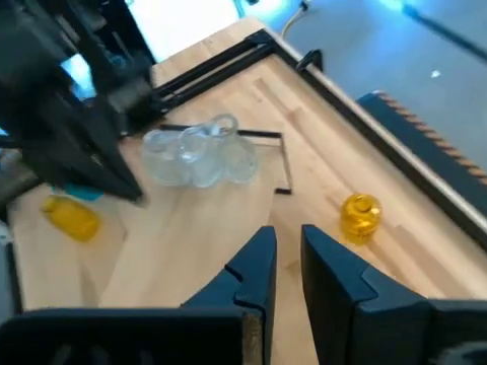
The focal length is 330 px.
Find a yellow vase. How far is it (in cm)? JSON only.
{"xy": [361, 212], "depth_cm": 48.9}
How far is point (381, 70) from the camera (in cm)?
188.0
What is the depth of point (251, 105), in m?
0.76
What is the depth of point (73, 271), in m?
0.63
